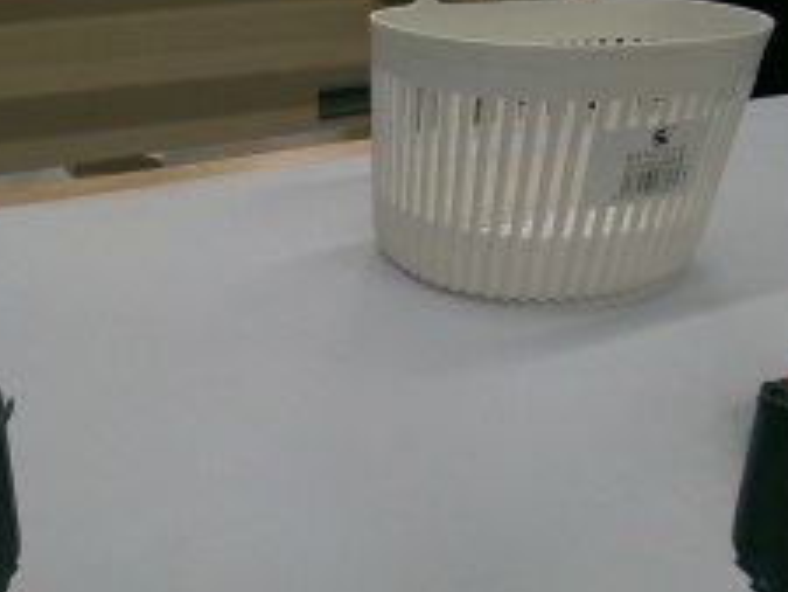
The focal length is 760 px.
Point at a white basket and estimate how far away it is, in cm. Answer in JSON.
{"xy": [558, 99], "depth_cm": 26.2}
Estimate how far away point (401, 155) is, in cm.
30.8
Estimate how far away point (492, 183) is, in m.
0.286
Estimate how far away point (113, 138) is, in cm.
145.3
